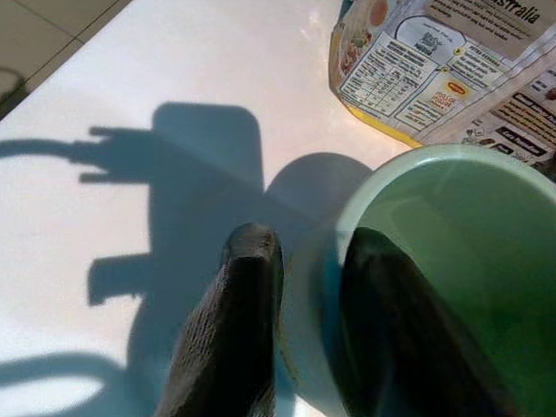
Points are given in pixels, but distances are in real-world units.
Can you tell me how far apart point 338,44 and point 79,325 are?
0.553ft

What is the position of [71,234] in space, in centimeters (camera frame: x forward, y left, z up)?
(13.2, 7.1, -0.9)

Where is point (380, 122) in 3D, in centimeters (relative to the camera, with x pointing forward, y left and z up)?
(20.4, -5.4, 4.6)

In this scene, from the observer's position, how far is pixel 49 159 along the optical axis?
138 mm

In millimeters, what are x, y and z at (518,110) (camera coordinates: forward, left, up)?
(173, -108, 44)

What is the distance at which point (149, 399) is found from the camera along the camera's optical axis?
0.407 feet

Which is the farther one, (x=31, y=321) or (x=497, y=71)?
(x=497, y=71)

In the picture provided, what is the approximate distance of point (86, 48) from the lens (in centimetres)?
16.1

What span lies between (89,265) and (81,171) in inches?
1.40

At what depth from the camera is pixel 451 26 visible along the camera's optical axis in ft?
0.496

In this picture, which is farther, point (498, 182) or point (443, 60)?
point (443, 60)

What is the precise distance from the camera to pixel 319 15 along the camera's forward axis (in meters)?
0.234

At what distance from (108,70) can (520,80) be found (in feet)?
0.564

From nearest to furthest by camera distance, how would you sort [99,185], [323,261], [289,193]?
[323,261] < [99,185] < [289,193]

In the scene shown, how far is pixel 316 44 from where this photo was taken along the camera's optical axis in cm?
22.2

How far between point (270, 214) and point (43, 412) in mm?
103

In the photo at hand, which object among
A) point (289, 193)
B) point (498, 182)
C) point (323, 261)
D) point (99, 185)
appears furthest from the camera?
point (289, 193)

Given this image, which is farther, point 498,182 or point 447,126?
point 447,126

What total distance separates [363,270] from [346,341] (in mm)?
16

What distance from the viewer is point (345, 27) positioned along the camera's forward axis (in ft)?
0.630

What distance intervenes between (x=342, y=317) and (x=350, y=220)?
0.072ft

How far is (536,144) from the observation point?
0.186 meters

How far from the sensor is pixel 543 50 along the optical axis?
0.148 m
